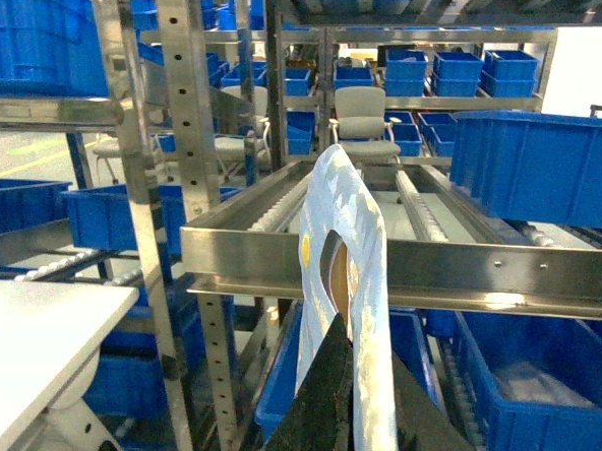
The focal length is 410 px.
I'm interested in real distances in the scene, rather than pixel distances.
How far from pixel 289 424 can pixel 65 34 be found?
2.553 ft

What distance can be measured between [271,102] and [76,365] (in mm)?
850

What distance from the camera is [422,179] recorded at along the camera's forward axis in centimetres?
128.5

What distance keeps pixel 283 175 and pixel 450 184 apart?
444 mm

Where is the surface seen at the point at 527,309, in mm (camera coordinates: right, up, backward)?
(314, -116, -555)

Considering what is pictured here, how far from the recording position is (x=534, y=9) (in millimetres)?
1110

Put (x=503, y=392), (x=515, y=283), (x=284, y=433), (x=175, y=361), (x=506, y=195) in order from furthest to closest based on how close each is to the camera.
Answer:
(x=503, y=392) > (x=175, y=361) > (x=506, y=195) > (x=515, y=283) > (x=284, y=433)

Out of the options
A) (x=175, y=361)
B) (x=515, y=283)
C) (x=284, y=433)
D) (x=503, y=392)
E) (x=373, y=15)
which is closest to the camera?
(x=284, y=433)

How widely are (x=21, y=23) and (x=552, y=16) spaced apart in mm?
1250

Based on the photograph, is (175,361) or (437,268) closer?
(437,268)

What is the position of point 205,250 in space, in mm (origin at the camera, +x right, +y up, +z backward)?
(-137, -36, -599)

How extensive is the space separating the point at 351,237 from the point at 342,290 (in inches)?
0.97

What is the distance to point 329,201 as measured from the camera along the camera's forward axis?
0.391 feet

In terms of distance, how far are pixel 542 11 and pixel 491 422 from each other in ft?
3.54

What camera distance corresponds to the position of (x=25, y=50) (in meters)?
0.62

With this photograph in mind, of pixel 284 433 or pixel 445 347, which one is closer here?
pixel 284 433

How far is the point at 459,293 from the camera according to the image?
571 millimetres

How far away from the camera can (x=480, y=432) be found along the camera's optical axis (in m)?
0.92

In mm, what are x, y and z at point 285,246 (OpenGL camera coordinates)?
(-21, -30, -579)

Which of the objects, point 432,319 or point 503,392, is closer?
point 503,392

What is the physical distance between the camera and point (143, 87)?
650 mm

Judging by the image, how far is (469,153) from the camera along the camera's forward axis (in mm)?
807

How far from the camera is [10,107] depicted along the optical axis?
0.65 metres
